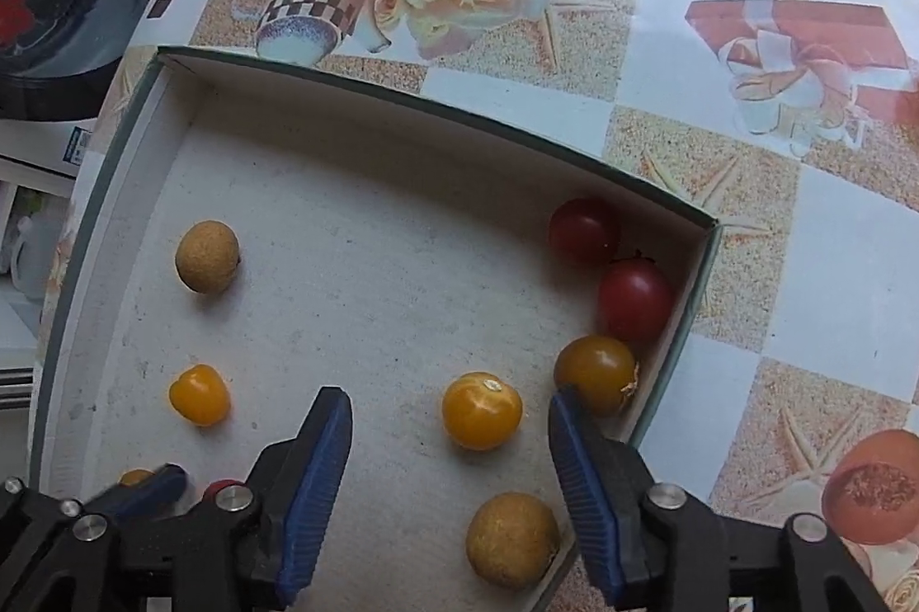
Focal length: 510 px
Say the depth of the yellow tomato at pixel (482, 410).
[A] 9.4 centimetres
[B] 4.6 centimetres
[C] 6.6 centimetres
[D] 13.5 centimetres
D
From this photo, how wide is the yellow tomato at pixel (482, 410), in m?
0.023 metres
